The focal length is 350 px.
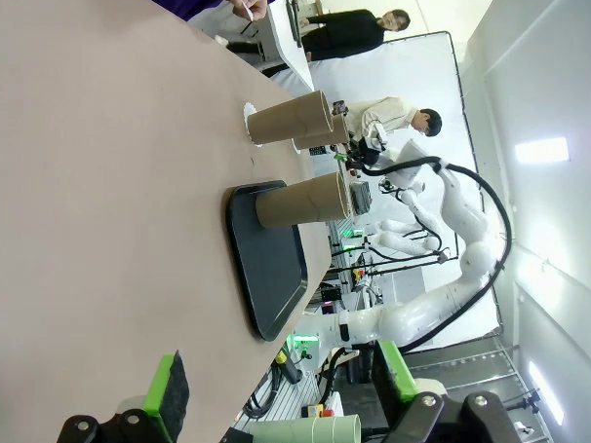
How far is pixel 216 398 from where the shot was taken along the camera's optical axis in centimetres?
38.9

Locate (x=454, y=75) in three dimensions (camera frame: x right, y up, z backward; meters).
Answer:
(1.668, 1.527, -3.225)

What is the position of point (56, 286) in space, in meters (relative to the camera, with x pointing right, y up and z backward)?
(-0.177, -0.048, -0.217)

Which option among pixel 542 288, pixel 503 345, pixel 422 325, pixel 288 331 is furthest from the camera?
pixel 503 345

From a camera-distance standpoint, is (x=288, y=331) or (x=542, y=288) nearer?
(x=288, y=331)

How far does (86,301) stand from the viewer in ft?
0.798

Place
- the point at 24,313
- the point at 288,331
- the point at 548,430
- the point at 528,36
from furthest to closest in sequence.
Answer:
the point at 528,36 → the point at 548,430 → the point at 288,331 → the point at 24,313

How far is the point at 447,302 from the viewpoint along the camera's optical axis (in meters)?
0.993

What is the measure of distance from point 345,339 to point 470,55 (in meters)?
3.904

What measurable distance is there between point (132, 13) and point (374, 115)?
236.1cm

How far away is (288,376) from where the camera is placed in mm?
932

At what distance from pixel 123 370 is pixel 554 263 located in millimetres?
3531

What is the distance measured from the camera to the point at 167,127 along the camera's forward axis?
41.2cm

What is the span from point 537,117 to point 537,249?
51.02 inches

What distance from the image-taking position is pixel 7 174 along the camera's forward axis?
18.8 centimetres

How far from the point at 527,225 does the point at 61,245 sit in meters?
3.920

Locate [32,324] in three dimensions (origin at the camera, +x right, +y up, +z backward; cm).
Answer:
(-18.0, -7.0, -18.8)

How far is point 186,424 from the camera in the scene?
321 millimetres

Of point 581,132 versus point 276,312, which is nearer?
point 276,312

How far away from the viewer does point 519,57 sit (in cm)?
274.4

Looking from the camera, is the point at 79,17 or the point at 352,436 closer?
the point at 79,17

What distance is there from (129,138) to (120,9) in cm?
17.4

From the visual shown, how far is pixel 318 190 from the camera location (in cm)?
59.4
